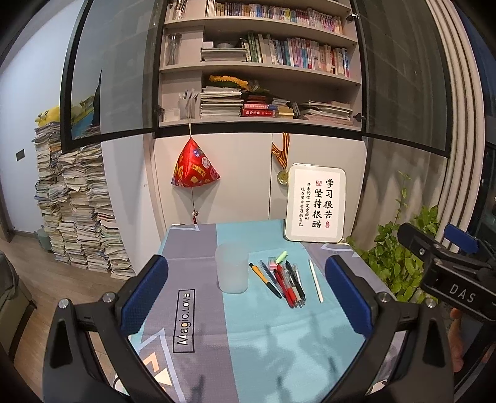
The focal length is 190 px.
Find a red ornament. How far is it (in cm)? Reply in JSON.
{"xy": [193, 170], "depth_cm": 66.2}
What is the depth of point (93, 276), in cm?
91.6
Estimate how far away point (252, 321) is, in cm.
31.8
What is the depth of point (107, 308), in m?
0.054
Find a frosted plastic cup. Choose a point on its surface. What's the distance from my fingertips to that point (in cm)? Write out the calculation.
Where the fingertips would meet: pixel (248, 251), depth ≈ 13.1 cm
Frosted plastic cup: pixel (231, 256), depth ≈ 40.3 cm
Forward = object depth − fingertip depth = 40.3 − 13.1 = 27.2 cm
Right of the fingertips ≈ -3.8 cm
Down from the fingertips ≈ 8.4 cm
Straight-line distance = √(forward² + right² + down²) = √(27.2² + (-3.8)² + 8.4²) = 28.7 cm
